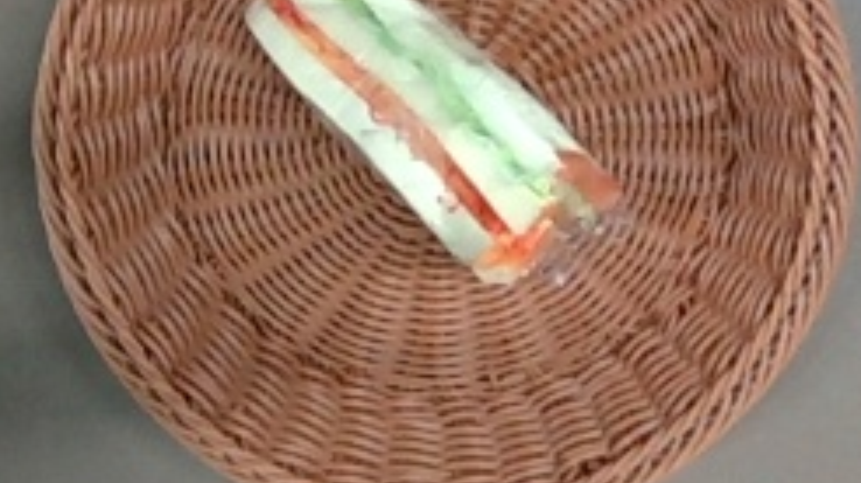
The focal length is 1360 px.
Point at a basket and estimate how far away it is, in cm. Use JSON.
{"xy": [152, 292], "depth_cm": 51.8}
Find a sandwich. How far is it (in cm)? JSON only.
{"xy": [425, 110], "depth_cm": 45.8}
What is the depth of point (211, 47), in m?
0.526
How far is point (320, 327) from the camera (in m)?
0.541
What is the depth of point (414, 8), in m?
0.481
